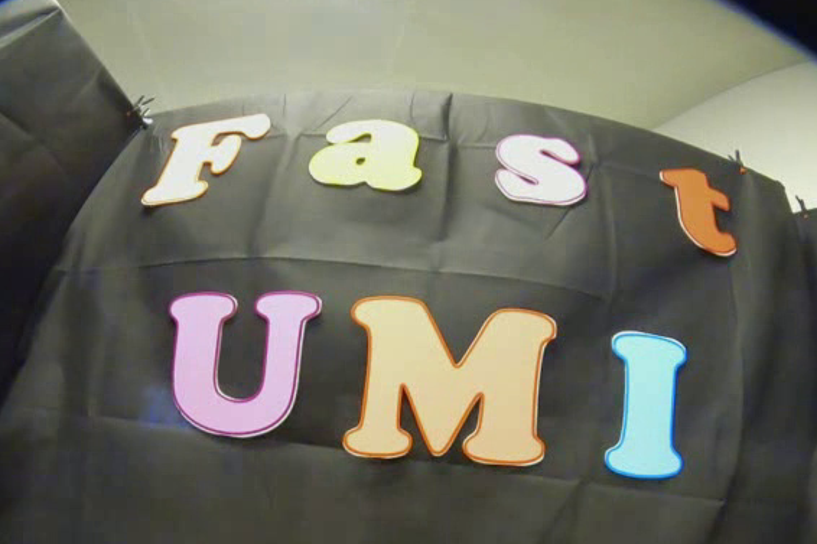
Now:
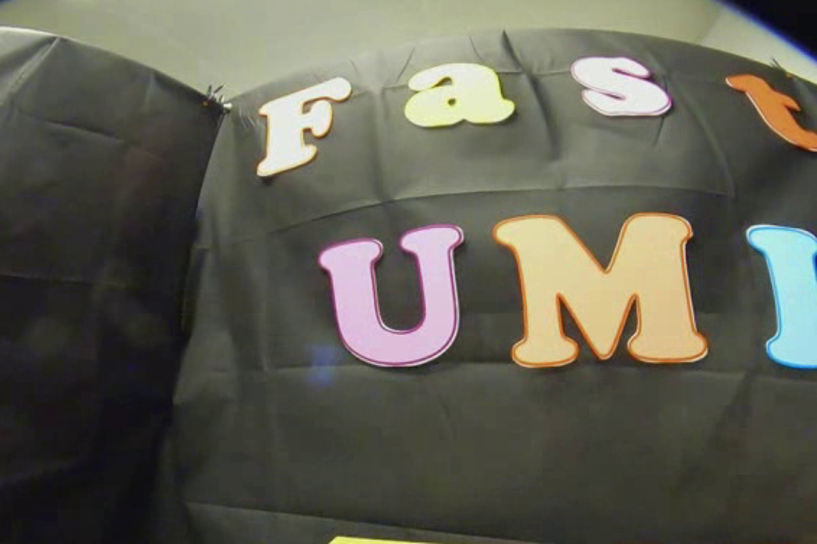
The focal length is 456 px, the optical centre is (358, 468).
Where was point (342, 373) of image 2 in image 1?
[168, 432]
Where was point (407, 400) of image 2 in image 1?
[229, 472]
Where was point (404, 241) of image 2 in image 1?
[260, 303]
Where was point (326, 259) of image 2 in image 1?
[178, 308]
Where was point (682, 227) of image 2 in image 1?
[547, 327]
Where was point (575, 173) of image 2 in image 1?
[455, 257]
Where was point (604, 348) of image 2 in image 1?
[438, 444]
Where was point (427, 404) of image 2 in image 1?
[249, 479]
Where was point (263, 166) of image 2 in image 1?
[149, 195]
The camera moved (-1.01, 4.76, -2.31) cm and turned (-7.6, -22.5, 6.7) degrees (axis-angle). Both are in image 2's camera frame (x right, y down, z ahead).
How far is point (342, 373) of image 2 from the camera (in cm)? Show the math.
Same point in image 1: (168, 432)
Lens distortion: too large to triangulate
Estimated depth ~ 86.4 cm
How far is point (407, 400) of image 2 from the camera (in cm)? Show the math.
Same point in image 1: (229, 472)
Lens distortion: too large to triangulate
Estimated depth ~ 81.4 cm
